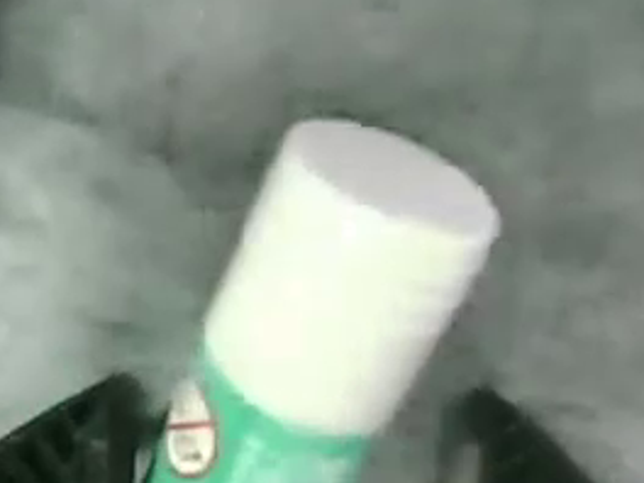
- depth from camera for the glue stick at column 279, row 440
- 10.9 centimetres
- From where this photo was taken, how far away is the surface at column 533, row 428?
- 11.9 centimetres
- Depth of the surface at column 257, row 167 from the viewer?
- 10.4 centimetres
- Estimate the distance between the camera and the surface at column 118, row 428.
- 11.6 centimetres
